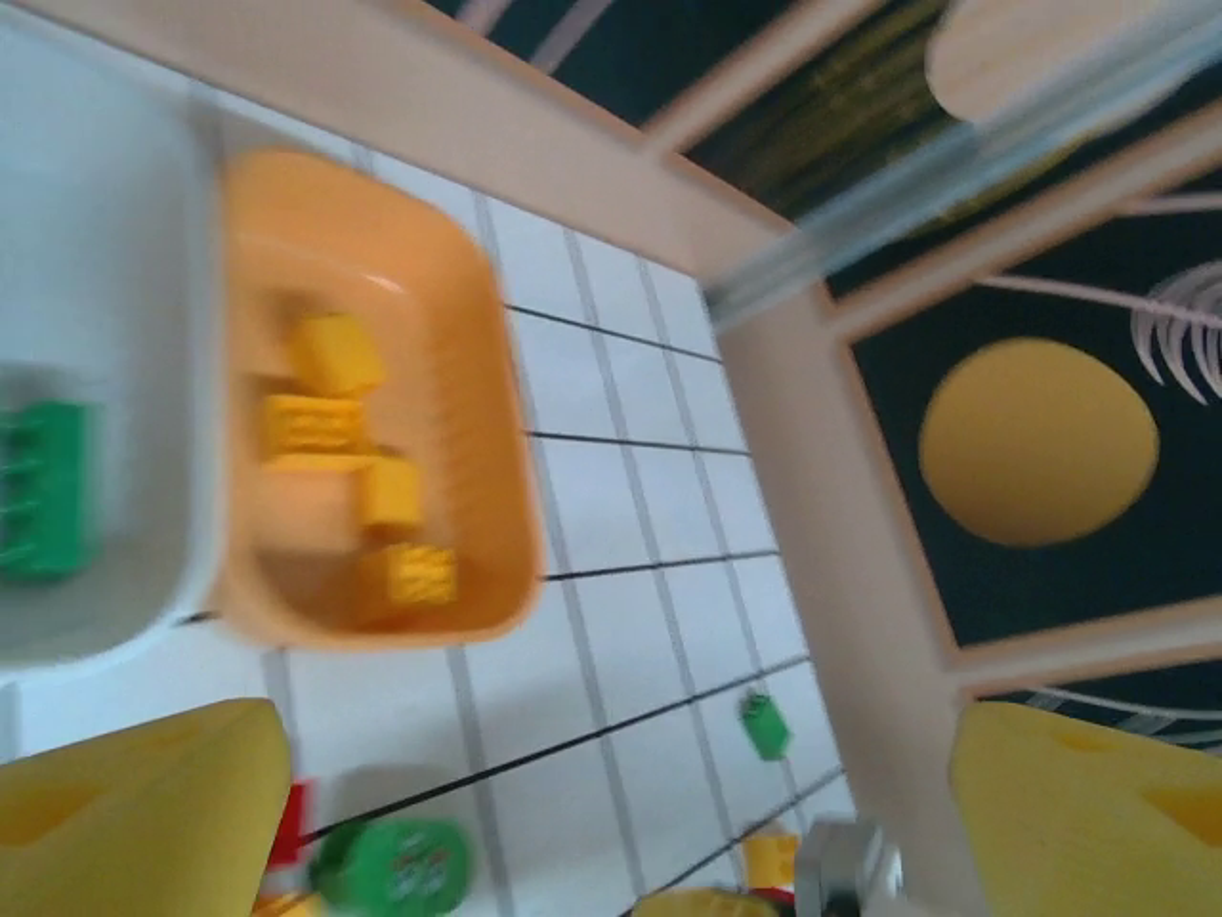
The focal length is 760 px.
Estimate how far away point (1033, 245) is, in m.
0.65
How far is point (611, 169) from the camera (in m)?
0.59
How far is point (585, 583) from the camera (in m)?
0.51
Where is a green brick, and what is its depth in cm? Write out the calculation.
Position in the image: (42, 488)
Edges: (45, 400), (45, 583)
Size in the image = 583 - 400 = 183 px
True size ≈ 6.7 cm
Depth = focal length * true size / size in the image = 760 * 6.7 / 183 = 27.8 cm
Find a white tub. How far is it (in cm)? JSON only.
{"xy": [115, 287], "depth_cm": 33.4}
